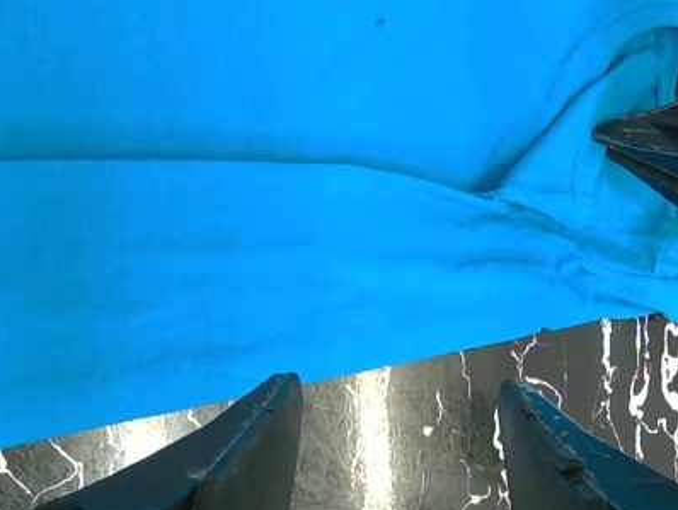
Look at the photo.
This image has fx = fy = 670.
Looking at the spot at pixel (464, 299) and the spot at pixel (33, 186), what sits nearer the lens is the spot at pixel (33, 186).
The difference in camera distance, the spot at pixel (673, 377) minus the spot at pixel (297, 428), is 331 millimetres.
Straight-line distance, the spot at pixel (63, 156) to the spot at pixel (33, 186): 18 millimetres.
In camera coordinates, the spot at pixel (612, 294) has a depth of 423 millimetres.
